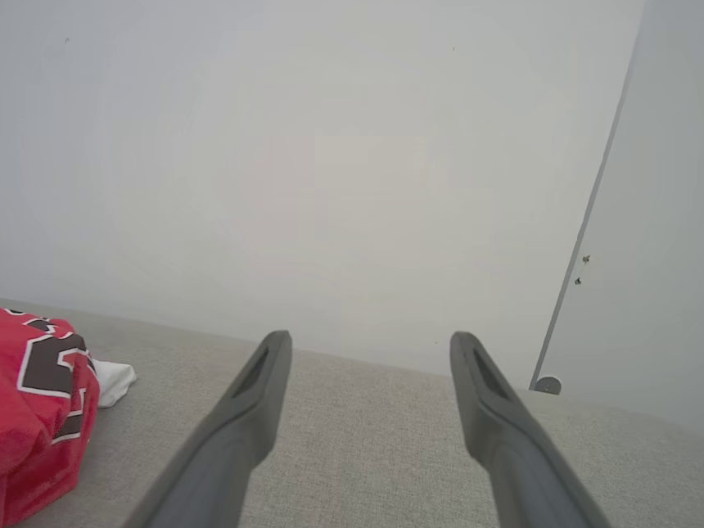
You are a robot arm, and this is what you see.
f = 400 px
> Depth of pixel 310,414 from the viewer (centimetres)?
Estimated at 35.8 cm.
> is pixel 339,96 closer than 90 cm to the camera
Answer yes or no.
yes
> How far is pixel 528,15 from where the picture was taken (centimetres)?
Pixel 528,15 sits about 49.7 cm away.
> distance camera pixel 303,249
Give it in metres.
Depth: 0.633 m.
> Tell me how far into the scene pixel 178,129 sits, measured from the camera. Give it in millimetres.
I'd estimate 604 mm.
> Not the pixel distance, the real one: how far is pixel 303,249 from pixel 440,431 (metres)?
Estimated: 0.360 m.
